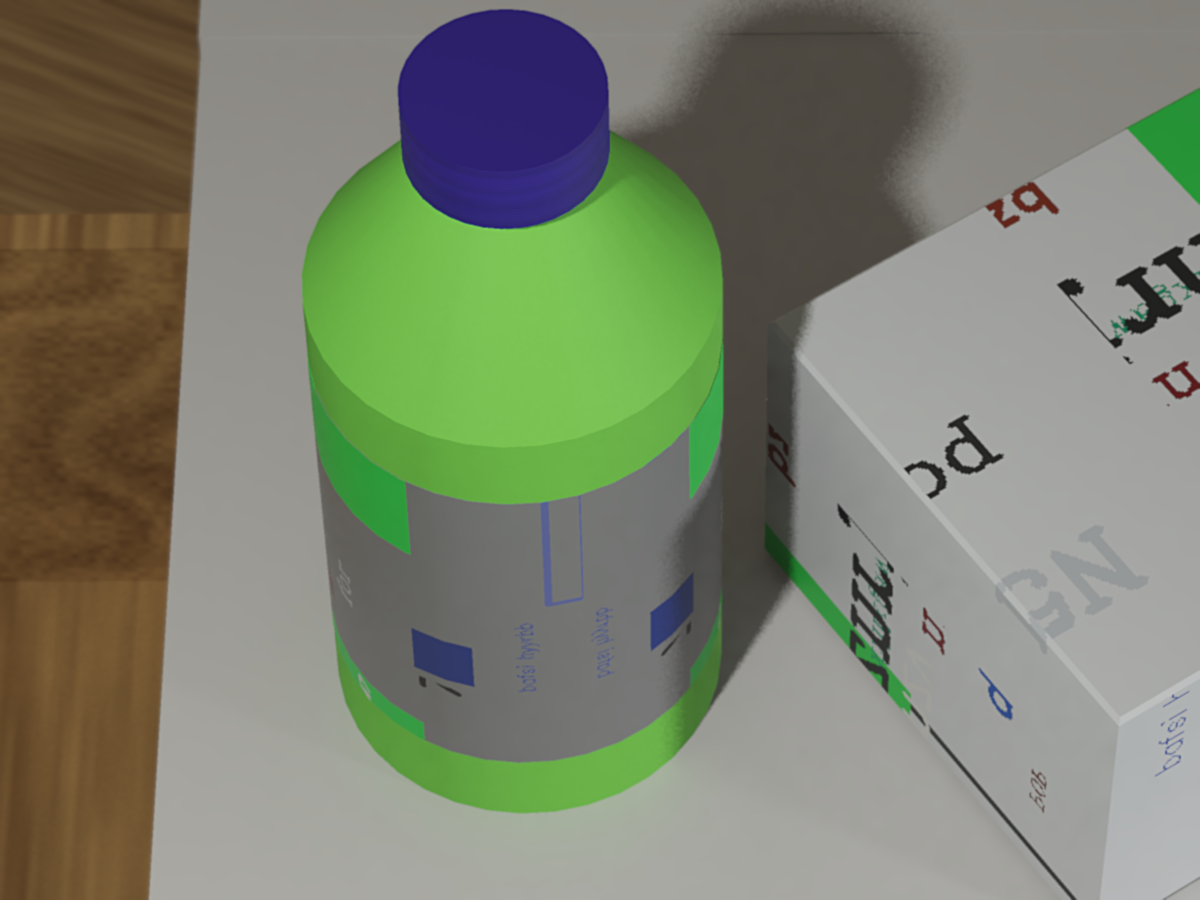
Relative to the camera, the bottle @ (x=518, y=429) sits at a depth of eighty centimetres.
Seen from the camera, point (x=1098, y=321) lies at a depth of eighty-five centimetres.
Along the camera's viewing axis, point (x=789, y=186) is ninety-five centimetres out.
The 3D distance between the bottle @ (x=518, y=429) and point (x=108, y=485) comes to twenty-seven centimetres.
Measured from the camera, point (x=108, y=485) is one hundred five centimetres away.
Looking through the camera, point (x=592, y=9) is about ninety-eight centimetres away.
